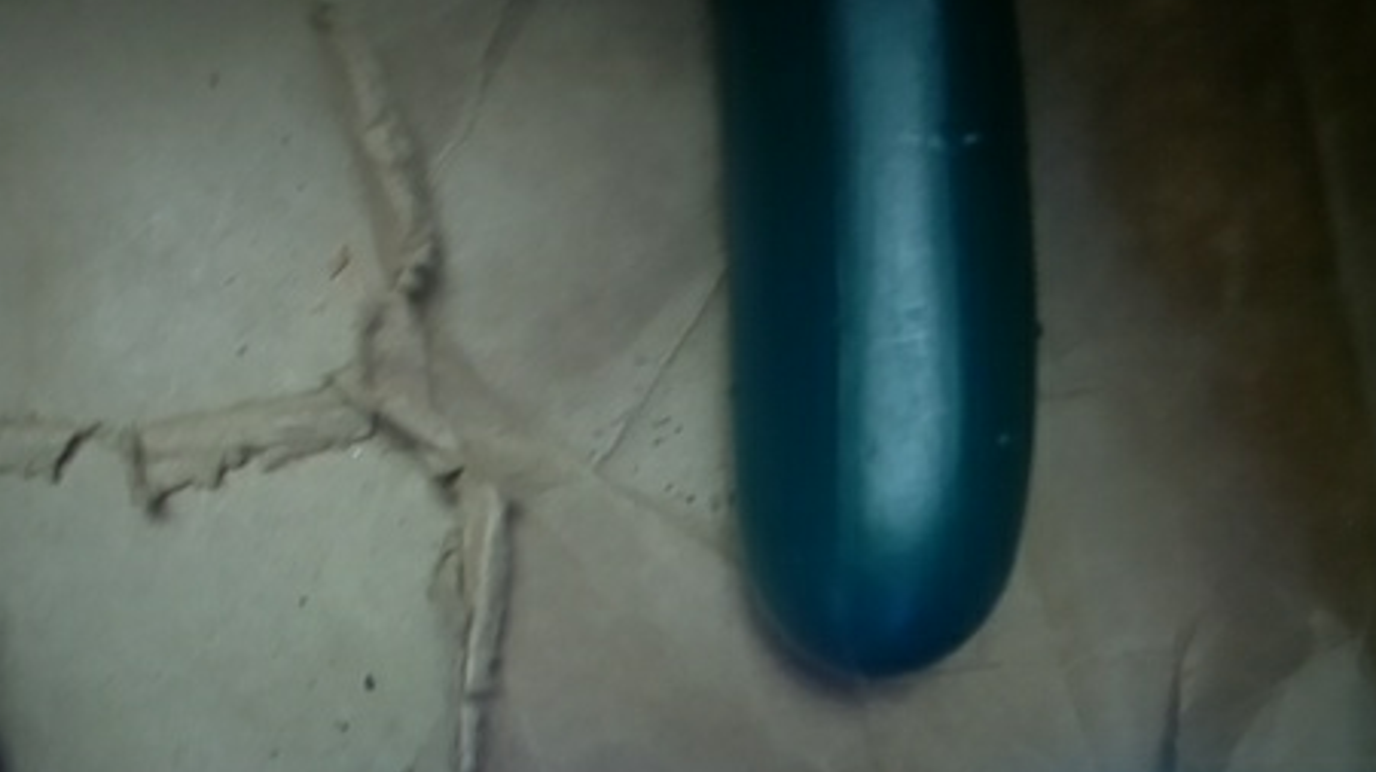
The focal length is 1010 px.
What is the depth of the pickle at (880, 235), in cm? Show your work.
True size ≈ 2.6 cm
Edge pixels: (728, 242), (1033, 228)
Size in the image = √((1033 - 728)² + (242 - 228)²) = 305 px
Depth = focal length · true size / size in the image = 1010 · 2.6 / 305 = 8.6 cm
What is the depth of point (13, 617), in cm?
8.8
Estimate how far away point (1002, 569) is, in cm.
8.5
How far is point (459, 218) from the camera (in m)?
0.094
